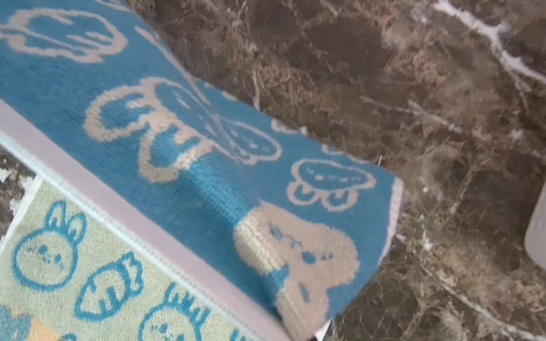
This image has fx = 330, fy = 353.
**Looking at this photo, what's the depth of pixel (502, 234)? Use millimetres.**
233 mm.

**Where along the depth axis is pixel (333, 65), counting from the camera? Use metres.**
0.267 m.

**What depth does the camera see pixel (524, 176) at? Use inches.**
9.3 in.

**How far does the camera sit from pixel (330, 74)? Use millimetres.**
266 mm.

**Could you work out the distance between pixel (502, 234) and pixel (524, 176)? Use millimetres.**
45 mm.

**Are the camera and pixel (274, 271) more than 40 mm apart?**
Yes.

